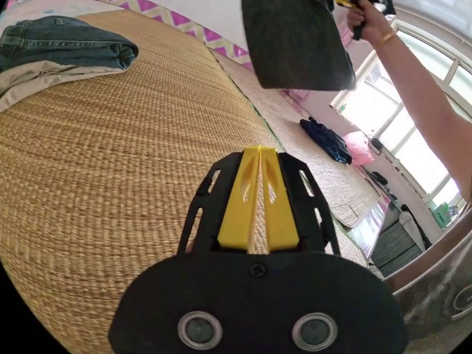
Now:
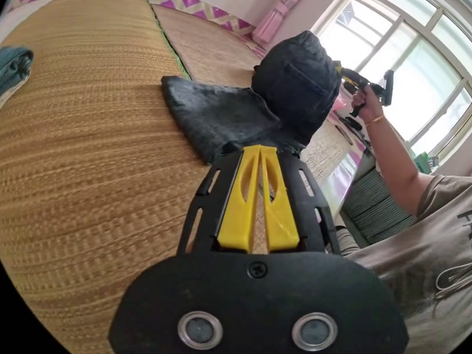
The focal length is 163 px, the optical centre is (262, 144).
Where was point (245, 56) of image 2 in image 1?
[289, 110]
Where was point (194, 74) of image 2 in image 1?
[266, 120]
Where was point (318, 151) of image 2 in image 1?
[357, 196]
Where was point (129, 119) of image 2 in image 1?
[242, 144]
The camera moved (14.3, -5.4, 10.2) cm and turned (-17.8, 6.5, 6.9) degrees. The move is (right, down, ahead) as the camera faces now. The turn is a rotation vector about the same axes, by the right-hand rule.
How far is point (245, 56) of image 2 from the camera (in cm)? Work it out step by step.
Match in image 1: (289, 110)
Lens distortion: too large to triangulate
Depth ≈ 104.8 cm
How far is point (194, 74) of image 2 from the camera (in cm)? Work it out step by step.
Match in image 1: (266, 120)
Lens distortion: too large to triangulate
Depth ≈ 46.8 cm
